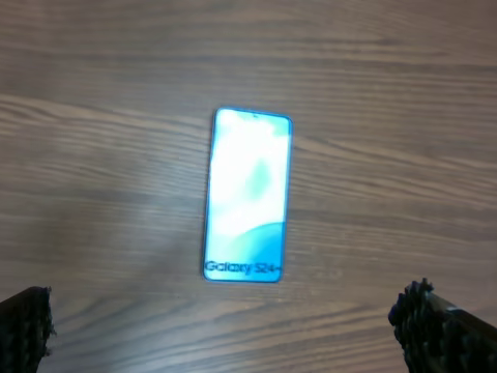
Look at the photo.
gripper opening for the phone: 0.076 m
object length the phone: 0.156 m
